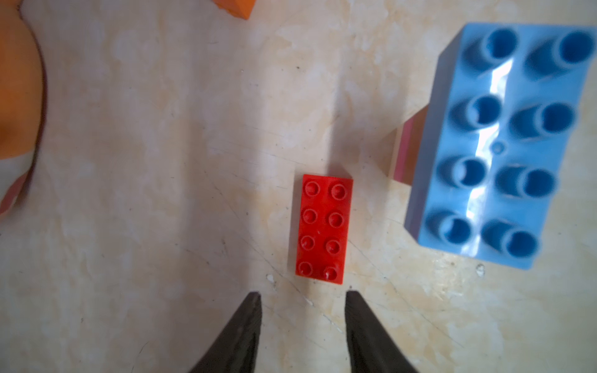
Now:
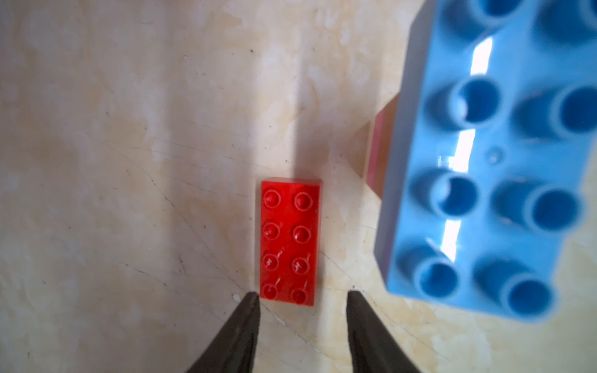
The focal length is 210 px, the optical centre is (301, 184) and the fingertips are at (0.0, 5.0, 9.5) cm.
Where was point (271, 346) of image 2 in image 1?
[298, 324]
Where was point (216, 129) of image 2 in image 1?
[263, 130]
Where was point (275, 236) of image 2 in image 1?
[312, 220]
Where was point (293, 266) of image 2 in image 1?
[327, 247]
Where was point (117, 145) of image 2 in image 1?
[178, 141]
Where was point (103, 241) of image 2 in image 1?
[157, 222]
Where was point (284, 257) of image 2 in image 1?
[320, 239]
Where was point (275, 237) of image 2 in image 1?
[312, 222]
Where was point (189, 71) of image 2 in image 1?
[244, 82]
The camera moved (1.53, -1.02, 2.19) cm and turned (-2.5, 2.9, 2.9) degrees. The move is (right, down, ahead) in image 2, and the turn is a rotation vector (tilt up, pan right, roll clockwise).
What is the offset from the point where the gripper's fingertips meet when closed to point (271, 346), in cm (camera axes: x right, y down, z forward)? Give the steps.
In image 1: (298, 324)
Lens distortion: small
With the camera's turn undone = (298, 324) rotated by (2.5, -2.9, -2.9) degrees = (294, 312)
Parallax in y = 312 − 346 = -34 px
Pixels from centre = 312 − 184 = 128 px
Depth = (focal length × move down − pixels from centre × move ahead) / parallax = (210 × (-1.02) − 128 × 2.19) / (-34) = (-214.2 − 280.32) / (-34) = -494.52 / (-34) = 14.5 cm
Right of the camera ≈ -2.1 cm
Down from the camera ≈ 10.5 cm
Offset = (right, down, depth) − fingertips = (-2.1, 10.5, 14.5) − (0.0, 5.0, 9.5) = (-2.1, 5.5, 5.0) cm
Between the fingers? no
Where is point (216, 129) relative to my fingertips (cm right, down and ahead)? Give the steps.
In image 1: (263, 130)
Lens distortion: small
With the camera's turn undone = (263, 130) rotated by (2.5, -2.9, -2.9) degrees = (248, 122)
Parallax in x = 248 − 216 = 32 px
Pixels from centre = 248 − 301 = -53 px
Depth = (focal length × move right − pixels from centre × move ahead) / parallax = (210 × 1.53 − (-53) × 2.19) / 32 = (321.3 − (-116.07)) / 32 = 437.37 / 32 = 13.7 cm
Right of the camera ≈ -5.6 cm
Down from the camera ≈ -3.4 cm
Offset = (right, down, depth) − fingertips = (-5.6, -3.4, 13.7) − (0.0, 5.0, 9.5) = (-5.6, -8.4, 4.2) cm
Between the fingers? no
